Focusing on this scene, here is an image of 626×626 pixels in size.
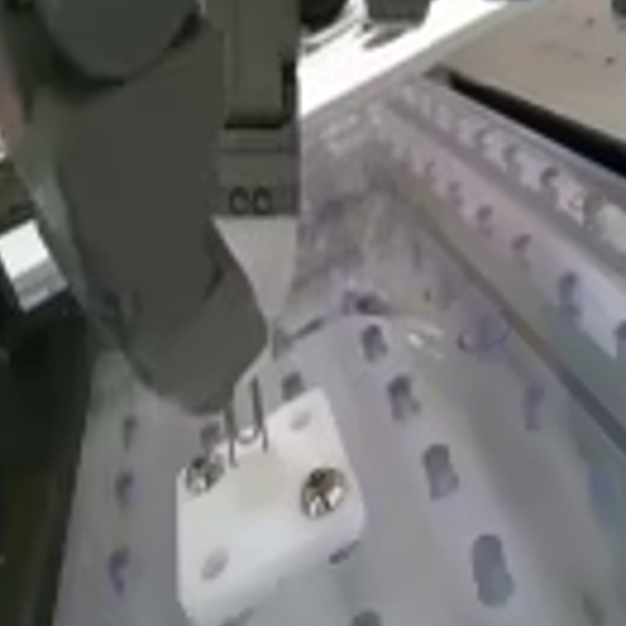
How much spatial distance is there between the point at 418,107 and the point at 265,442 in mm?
192

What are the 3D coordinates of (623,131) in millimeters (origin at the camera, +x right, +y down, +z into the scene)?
(107, -47, 216)

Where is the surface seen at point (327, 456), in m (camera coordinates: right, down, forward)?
(0.003, 0.024, 0.147)

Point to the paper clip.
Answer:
[246,422]

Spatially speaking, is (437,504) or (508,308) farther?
(508,308)

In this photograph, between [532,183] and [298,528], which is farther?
[532,183]

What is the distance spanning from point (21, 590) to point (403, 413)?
93mm

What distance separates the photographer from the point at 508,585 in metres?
0.117

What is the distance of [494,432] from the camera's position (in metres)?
0.144

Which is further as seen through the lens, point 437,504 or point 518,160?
point 518,160

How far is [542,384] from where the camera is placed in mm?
148

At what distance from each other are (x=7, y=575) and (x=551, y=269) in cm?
14.9

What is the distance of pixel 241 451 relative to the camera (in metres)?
0.161

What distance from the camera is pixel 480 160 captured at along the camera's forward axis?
0.244 m

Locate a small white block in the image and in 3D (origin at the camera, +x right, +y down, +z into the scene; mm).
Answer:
[260,542], at (-10, 35, 138)

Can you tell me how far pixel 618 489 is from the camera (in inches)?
4.74

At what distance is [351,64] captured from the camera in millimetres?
708

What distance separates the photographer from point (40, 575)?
162mm

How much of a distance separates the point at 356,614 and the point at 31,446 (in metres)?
0.123
